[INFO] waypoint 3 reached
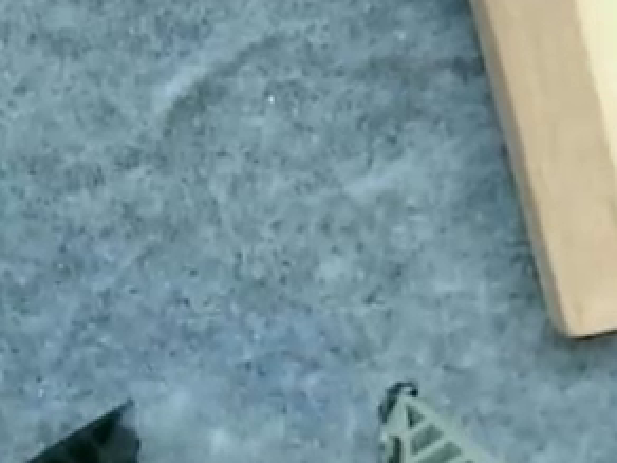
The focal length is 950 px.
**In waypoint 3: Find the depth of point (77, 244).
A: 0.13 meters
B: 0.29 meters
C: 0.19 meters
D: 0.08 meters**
A: 0.13 meters

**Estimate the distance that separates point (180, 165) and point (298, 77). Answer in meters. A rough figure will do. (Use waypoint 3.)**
0.02 meters

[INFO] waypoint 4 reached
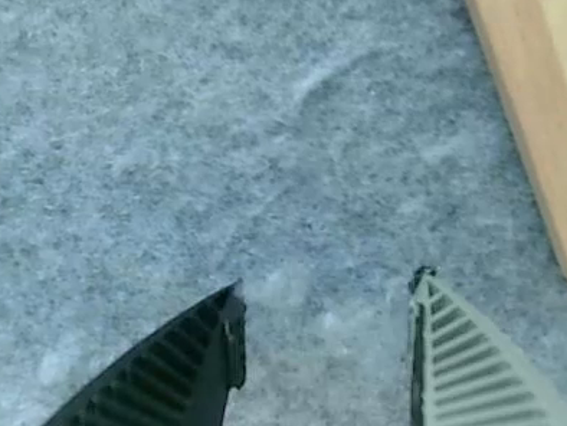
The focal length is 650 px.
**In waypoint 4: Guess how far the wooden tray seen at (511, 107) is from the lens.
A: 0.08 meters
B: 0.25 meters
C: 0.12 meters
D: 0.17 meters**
C: 0.12 meters

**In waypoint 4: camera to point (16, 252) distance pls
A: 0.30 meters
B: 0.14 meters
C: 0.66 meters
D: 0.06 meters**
B: 0.14 meters

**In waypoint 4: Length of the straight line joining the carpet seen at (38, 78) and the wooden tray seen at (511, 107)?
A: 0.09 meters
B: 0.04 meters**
A: 0.09 meters

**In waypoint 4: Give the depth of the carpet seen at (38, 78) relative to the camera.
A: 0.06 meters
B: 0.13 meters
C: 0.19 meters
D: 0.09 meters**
B: 0.13 meters

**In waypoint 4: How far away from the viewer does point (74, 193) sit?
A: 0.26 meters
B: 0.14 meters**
B: 0.14 meters

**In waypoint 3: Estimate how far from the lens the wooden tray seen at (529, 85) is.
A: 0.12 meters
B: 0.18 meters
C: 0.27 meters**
A: 0.12 meters

